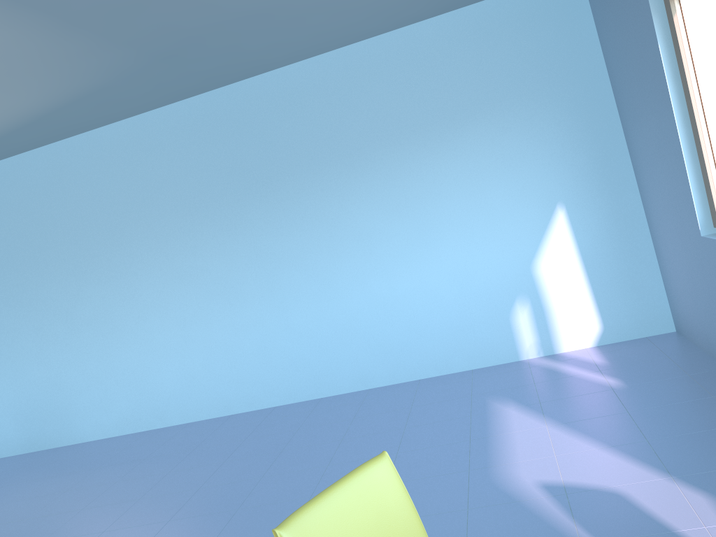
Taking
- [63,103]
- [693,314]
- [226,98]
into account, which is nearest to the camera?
[693,314]

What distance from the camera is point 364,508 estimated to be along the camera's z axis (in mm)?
1325

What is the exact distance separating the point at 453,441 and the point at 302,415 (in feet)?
4.89

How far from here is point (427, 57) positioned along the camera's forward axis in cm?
444

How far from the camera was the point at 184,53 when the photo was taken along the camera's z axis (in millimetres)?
3826

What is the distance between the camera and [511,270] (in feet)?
14.1

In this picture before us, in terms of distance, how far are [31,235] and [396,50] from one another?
132 inches

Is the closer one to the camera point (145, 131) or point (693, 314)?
point (693, 314)

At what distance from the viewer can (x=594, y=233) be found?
13.7 feet

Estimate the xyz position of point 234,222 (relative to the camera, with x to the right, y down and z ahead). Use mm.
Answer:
(-948, -357, 4764)

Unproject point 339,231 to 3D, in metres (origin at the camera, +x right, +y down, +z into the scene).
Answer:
(-0.14, -0.28, 4.58)

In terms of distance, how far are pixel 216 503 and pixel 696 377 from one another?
8.43 feet

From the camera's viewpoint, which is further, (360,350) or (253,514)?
(360,350)

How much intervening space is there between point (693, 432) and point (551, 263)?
69.8 inches

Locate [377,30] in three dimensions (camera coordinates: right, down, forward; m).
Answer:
(0.14, -1.69, 4.40)

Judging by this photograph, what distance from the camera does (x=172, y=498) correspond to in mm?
3460

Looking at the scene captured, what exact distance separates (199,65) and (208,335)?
80.2 inches

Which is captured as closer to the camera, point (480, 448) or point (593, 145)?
point (480, 448)

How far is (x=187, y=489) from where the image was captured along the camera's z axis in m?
3.55

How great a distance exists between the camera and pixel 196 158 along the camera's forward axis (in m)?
4.84

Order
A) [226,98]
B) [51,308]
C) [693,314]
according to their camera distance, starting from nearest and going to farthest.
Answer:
[693,314]
[226,98]
[51,308]

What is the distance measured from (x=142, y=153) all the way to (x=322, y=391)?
2.37 m

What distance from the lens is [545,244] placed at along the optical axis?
4253 millimetres
